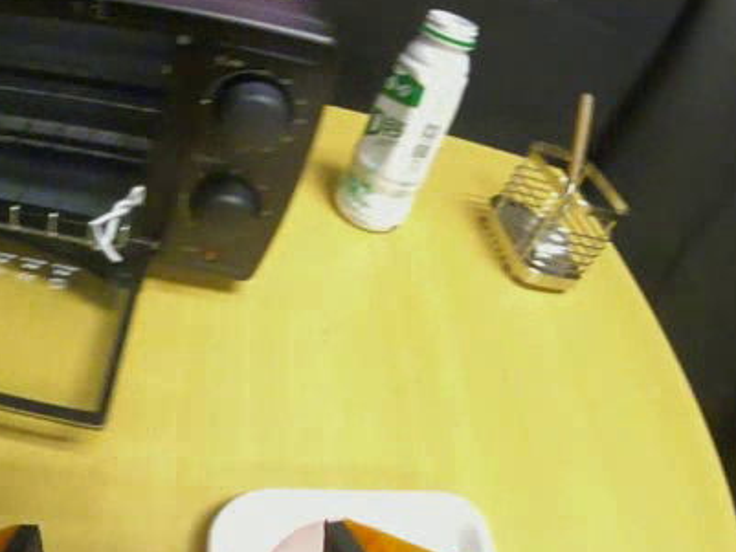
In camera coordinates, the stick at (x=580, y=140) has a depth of 20.6 in.
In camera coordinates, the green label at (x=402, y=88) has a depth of 16.6 in.
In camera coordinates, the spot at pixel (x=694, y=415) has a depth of 18.9 in.
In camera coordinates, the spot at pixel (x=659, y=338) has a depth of 21.6 in.
